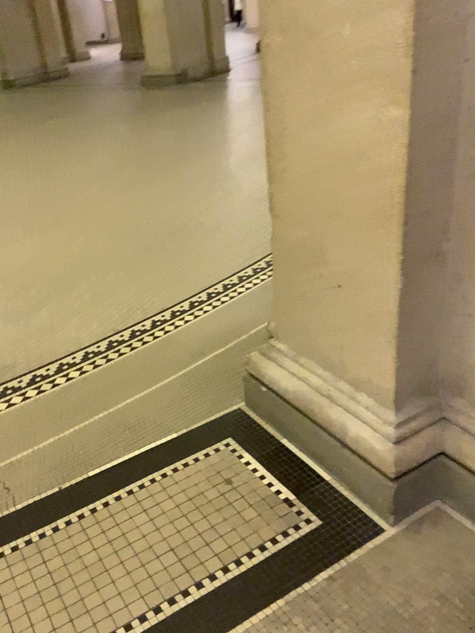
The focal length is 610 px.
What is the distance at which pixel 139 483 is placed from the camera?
1.91 metres

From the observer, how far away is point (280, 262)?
6.24 ft

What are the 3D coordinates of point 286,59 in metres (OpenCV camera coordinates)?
(0.13, -0.66, 1.57)

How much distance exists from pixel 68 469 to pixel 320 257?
1076 mm

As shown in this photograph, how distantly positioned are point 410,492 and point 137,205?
11.3 feet

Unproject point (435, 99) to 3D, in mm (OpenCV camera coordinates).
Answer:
(435, -477, 1346)

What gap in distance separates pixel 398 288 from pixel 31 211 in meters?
3.89

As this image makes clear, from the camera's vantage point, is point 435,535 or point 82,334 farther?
point 82,334

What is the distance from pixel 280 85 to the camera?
1.63m

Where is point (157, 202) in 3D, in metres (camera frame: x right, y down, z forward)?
(-0.62, -0.88, 4.66)

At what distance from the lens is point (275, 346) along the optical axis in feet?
6.96

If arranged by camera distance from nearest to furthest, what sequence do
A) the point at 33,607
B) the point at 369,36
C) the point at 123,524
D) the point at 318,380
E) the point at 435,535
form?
the point at 369,36
the point at 33,607
the point at 435,535
the point at 123,524
the point at 318,380

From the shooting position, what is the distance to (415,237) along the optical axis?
1479 mm

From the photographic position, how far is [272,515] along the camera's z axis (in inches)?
68.9

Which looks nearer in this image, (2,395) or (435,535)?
(435,535)

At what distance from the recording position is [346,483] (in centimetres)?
183

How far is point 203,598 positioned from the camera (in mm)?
1522

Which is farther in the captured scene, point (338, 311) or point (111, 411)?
point (111, 411)

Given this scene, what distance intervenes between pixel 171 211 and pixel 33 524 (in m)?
2.99

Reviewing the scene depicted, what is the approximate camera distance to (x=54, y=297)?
325 centimetres

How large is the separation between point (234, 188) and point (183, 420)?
9.80 ft

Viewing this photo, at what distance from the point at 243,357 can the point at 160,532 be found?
945 millimetres

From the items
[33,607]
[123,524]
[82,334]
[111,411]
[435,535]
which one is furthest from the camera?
[82,334]
